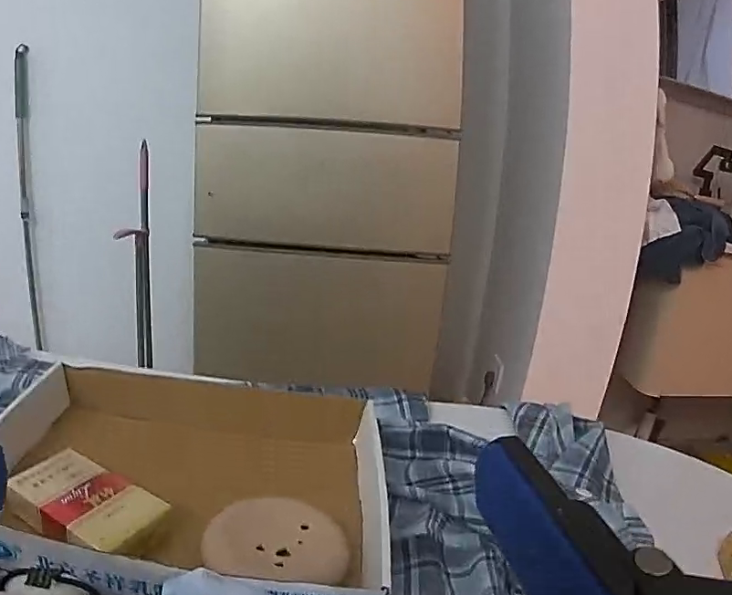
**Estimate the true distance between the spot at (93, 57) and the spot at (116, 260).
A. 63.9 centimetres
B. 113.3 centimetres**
A

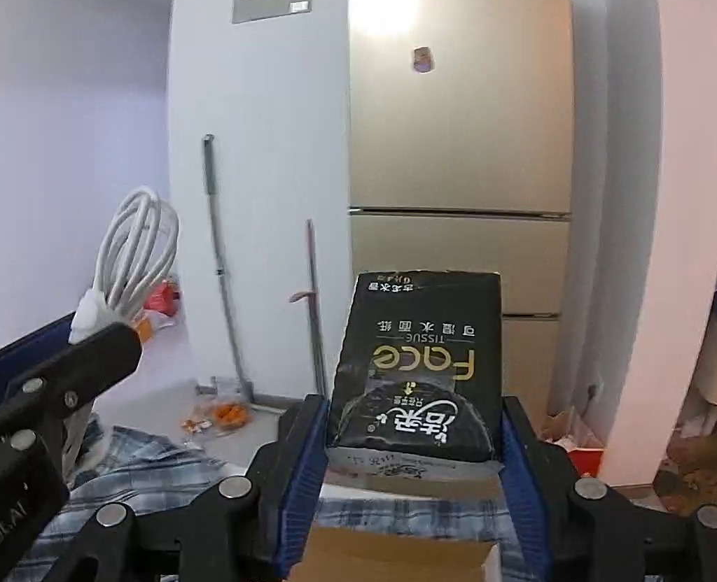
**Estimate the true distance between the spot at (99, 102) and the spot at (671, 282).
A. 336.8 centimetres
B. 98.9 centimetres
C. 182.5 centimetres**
A

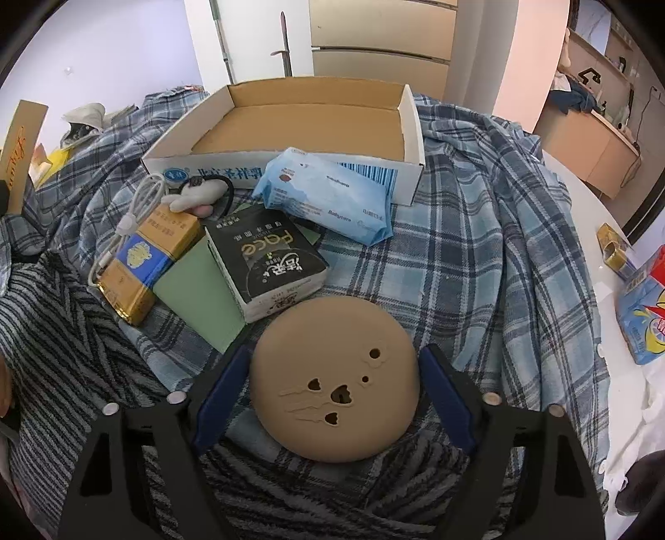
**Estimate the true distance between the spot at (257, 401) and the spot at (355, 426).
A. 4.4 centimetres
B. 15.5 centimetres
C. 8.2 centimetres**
A

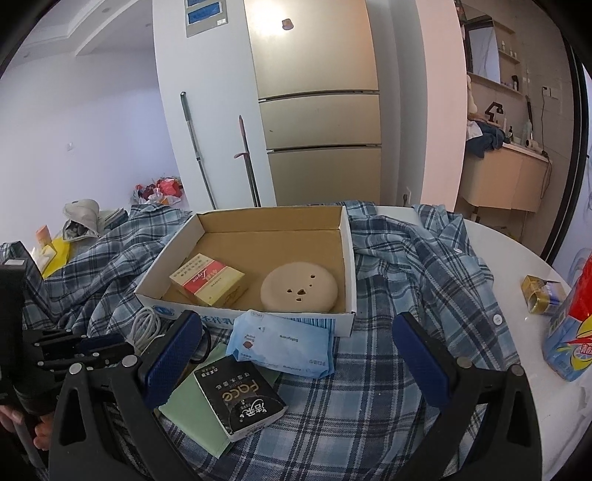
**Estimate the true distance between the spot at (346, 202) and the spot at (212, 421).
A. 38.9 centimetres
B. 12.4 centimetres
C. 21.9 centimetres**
A

